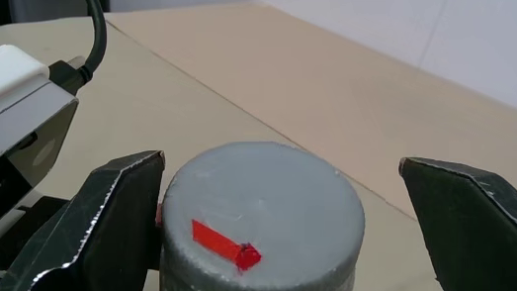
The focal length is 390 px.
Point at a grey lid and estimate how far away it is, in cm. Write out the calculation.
Pixel: (271, 196)
Edge pixels: (164, 228), (363, 228)
Size in pixels = 363 - 164 = 199 px
True size ≈ 4.1 cm
Depth = focal length · true size / size in pixels = 390 · 4.1 / 199 = 8.0 cm
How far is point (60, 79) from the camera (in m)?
0.141
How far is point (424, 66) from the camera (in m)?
0.683
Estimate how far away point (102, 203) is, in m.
0.068
